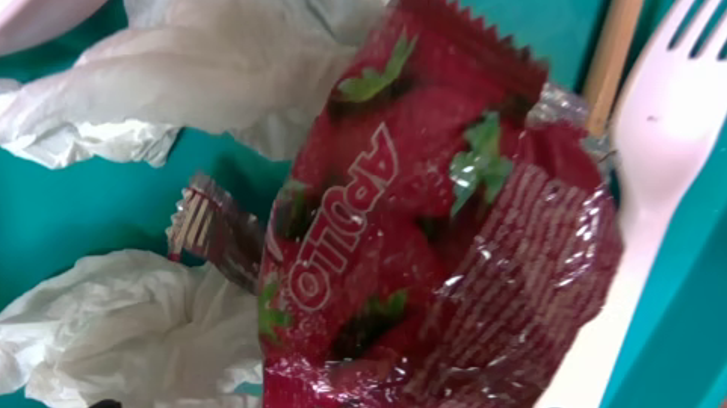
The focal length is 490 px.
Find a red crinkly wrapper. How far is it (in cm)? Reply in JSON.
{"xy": [436, 286], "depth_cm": 7.5}
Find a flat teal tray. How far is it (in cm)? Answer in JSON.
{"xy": [29, 209], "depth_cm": 13.2}
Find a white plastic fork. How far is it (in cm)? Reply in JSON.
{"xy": [664, 147], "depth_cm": 11.3}
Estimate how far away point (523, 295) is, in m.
0.074
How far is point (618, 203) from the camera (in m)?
0.118
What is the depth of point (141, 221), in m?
0.132
